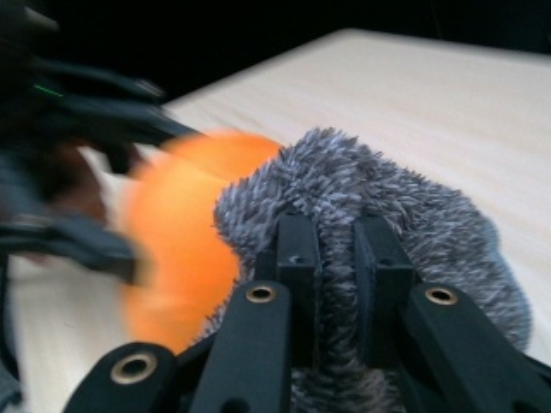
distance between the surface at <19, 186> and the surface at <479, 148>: 33.4cm
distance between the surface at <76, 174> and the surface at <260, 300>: 20.1cm
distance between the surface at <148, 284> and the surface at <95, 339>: 14.7cm
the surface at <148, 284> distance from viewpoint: 13.5cm
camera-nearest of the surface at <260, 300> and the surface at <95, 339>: The surface at <260, 300>
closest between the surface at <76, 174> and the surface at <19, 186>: The surface at <19, 186>
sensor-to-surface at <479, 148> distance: 32.5cm
